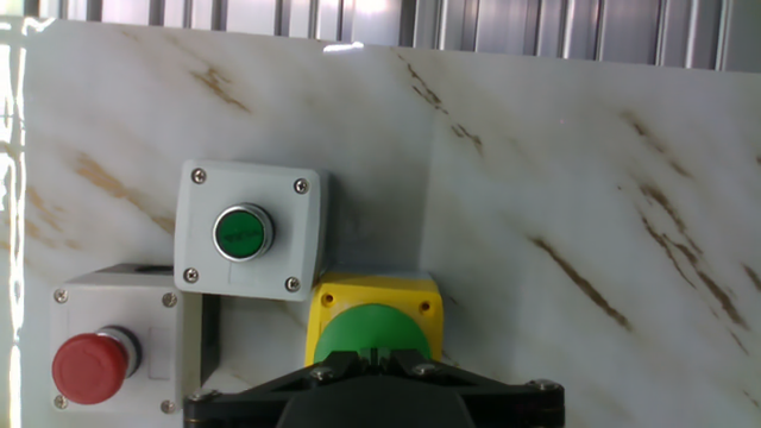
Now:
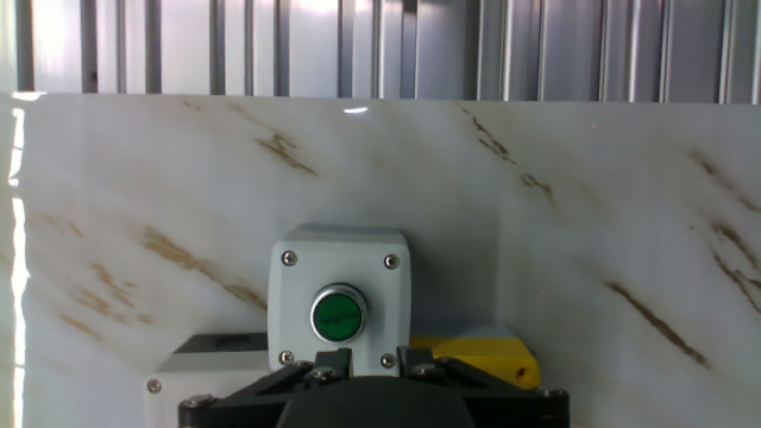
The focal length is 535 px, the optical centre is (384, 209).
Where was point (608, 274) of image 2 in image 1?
[533, 229]
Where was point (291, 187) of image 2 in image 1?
[224, 122]
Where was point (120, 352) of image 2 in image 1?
[46, 275]
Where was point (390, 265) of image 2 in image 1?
[300, 190]
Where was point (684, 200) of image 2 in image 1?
[612, 159]
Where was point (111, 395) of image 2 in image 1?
[35, 318]
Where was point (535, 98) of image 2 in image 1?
[470, 49]
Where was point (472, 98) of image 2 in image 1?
[408, 45]
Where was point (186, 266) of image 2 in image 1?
[115, 194]
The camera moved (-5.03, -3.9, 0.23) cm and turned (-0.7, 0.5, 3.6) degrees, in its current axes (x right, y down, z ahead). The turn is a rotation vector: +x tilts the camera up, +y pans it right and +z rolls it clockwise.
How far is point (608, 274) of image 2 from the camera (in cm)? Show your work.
Match in image 1: (533, 229)
Lens distortion: small
Without the rotation = (533, 229) rotated by (0.7, -0.5, -3.6) degrees = (529, 213)
Disparity in x = 529 − 608 = -79 px
Pixels from centre = 529 − 384 = 145 px
Depth = (focal length × move right − pixels from centre × move ahead) ÷ disparity = (535 × (-5.03) − 145 × 0.23) ÷ (-79) = (-2691.05 − 33.35) ÷ (-79) = -2724.4 ÷ (-79) = 34.5 cm
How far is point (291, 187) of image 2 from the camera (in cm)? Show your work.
Match in image 1: (224, 122)
Lens distortion: small
Without the rotation = (224, 122) rotated by (0.7, -0.5, -3.6) degrees = (213, 125)
Disparity in x = 213 − 291 = -78 px
Pixels from centre = 213 − 384 = -171 px
Depth = (focal length × move right − pixels from centre × move ahead) ÷ disparity = (535 × (-5.03) − (-171) × 0.23) ÷ (-78) = (-2691.05 − (-39.33)) ÷ (-78) = -2651.72 ÷ (-78) = 34.0 cm
